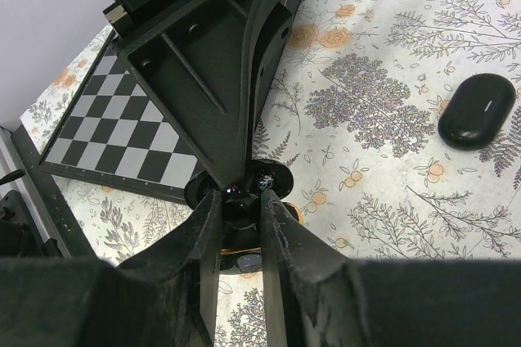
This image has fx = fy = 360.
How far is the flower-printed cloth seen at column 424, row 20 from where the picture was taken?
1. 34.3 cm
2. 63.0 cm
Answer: 1. 34.3 cm
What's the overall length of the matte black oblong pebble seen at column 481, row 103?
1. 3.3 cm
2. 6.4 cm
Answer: 2. 6.4 cm
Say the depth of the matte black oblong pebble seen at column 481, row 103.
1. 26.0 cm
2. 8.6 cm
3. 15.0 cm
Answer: 1. 26.0 cm
